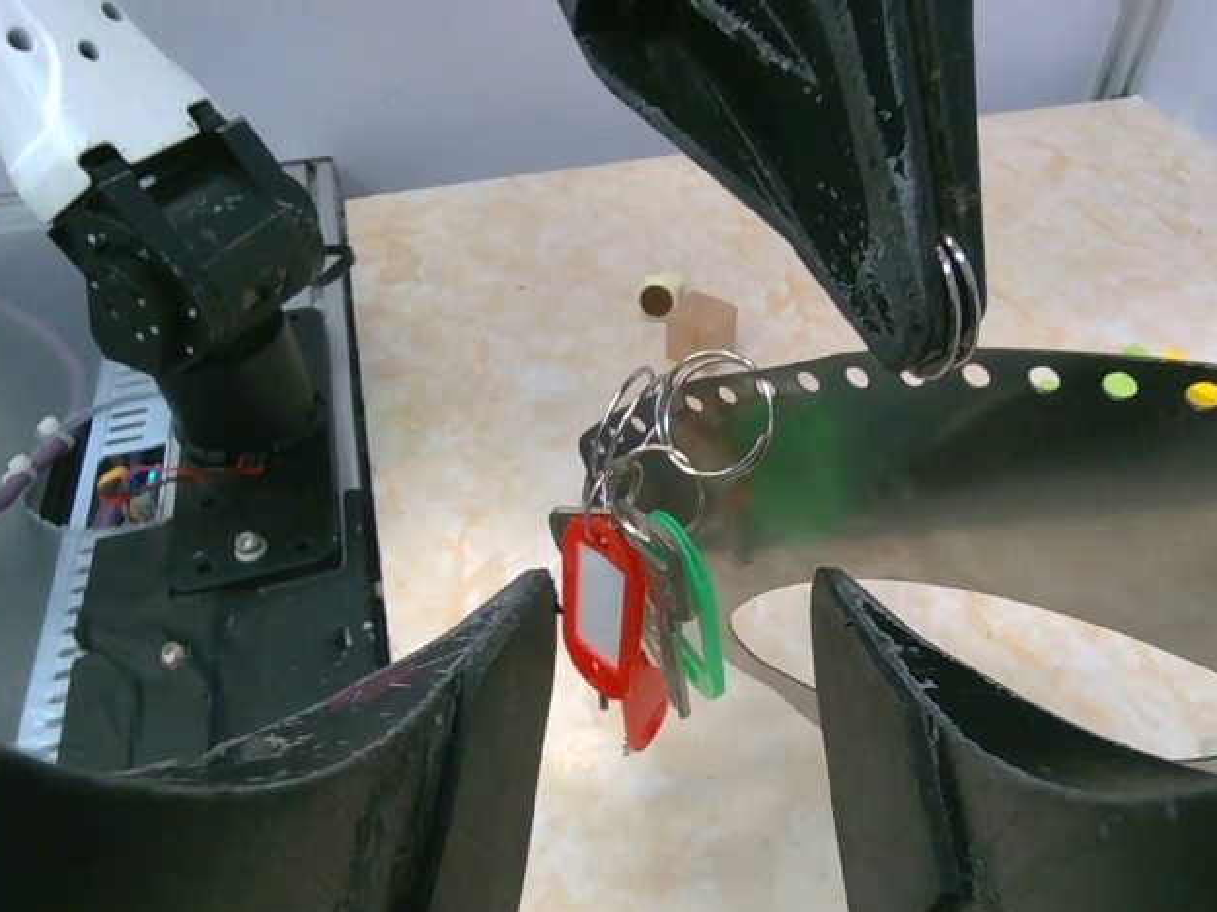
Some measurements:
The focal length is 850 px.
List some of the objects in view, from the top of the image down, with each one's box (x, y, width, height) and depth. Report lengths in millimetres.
1. metal key ring: [909, 234, 72, 146]; 107 mm
2. wooden block: [666, 290, 72, 72]; 463 mm

